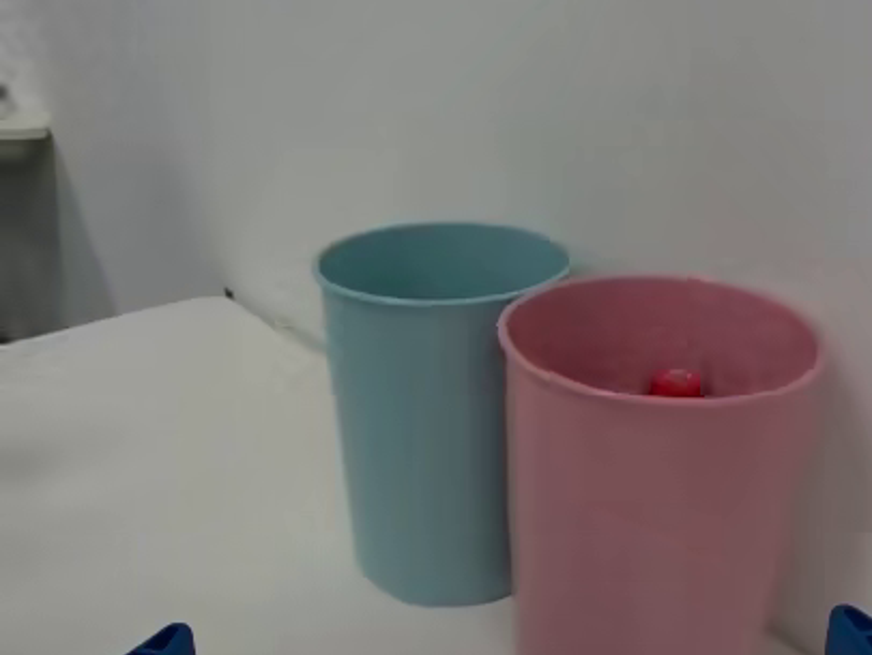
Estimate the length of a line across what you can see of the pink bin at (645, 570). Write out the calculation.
Actual size: about 14.7 cm
Opposite edges: (510, 513), (791, 513)
Apparent size = 791 - 510 = 281 px
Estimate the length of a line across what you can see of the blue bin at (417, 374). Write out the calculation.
Actual size: about 26.2 cm
Opposite edges: (442, 224), (442, 604)
Apparent size = 604 - 224 = 380 px
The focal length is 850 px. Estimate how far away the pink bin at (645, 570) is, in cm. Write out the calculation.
Distance from the camera = focal length * actual size / apparent size = 850 * 14.7 / 281 = 44.5 cm
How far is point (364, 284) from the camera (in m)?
0.575
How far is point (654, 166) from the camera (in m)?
0.509
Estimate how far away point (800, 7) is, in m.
0.410
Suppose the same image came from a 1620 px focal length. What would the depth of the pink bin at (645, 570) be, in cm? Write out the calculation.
Distance from the camera = focal length * actual size / apparent size = 1620 * 14.7 / 281 = 84.7 cm
